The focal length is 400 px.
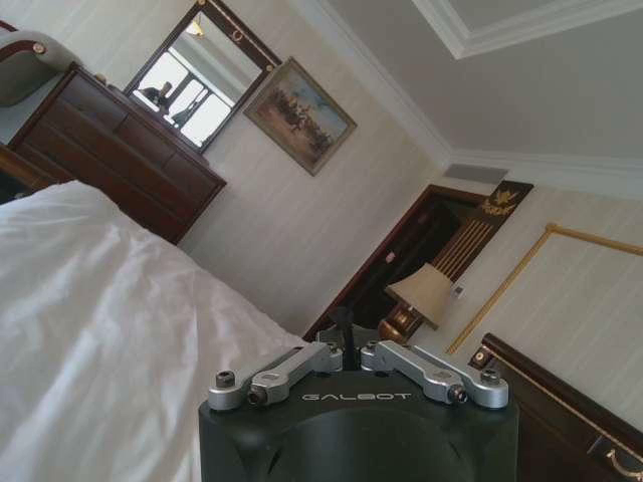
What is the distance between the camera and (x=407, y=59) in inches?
119.64

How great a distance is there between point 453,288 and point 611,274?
37.91 inches

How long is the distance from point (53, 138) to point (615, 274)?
330.8 cm

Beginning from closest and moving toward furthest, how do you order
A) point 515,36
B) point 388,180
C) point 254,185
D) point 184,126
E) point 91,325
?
1. point 91,325
2. point 515,36
3. point 184,126
4. point 254,185
5. point 388,180

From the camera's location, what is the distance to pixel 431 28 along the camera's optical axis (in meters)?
2.534

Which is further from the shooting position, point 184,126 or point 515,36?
point 184,126

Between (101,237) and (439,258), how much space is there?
2.515m

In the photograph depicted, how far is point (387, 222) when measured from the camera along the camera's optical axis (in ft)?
12.651

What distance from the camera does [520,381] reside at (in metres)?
2.004

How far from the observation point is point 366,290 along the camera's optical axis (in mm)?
3812

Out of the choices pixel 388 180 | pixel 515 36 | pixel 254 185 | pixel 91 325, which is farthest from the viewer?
pixel 388 180

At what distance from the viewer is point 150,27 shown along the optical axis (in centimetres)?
284.0

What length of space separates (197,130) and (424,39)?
1.796 metres

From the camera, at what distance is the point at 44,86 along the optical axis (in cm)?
267.3

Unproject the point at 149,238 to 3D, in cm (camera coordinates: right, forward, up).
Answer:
(-57.2, 130.4, 2.7)

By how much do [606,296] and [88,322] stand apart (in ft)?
7.396

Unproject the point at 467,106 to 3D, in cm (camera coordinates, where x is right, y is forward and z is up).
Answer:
(111.3, 302.8, 107.3)

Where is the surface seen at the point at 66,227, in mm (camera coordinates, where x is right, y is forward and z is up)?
(-594, 913, 44)

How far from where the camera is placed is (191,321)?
0.972 meters

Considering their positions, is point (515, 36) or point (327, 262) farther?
point (327, 262)

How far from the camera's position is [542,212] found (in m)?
2.620

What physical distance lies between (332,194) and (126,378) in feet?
10.177

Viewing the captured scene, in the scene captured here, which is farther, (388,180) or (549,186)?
(388,180)
